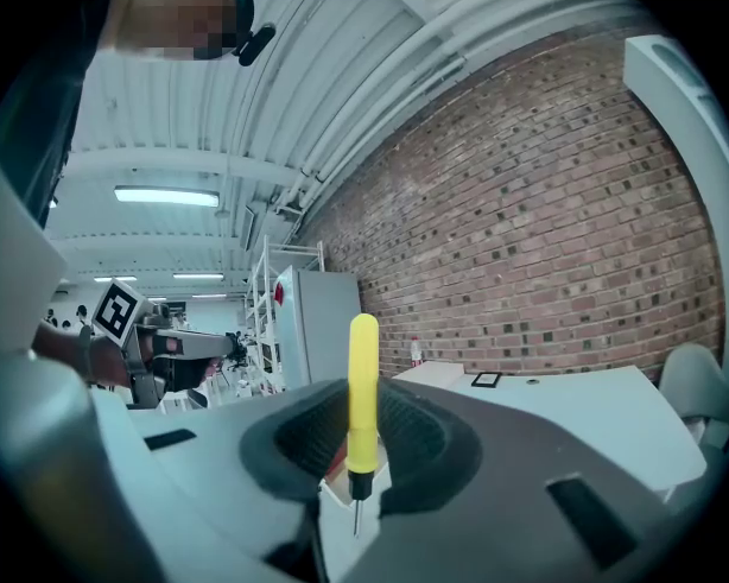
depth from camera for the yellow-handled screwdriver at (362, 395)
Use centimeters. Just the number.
10.5
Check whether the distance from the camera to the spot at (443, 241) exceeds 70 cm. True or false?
true
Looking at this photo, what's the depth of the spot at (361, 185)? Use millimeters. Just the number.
1515
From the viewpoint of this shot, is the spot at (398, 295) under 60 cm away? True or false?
false
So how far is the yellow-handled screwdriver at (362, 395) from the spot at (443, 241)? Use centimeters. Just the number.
104.0
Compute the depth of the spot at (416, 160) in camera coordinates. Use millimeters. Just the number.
1064
